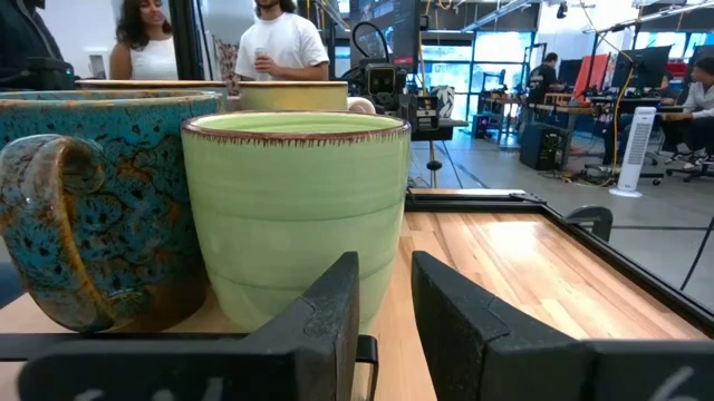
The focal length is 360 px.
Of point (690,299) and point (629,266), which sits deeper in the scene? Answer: Point (629,266)
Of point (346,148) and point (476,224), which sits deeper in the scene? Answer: Point (476,224)
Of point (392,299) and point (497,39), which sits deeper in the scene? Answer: Point (497,39)
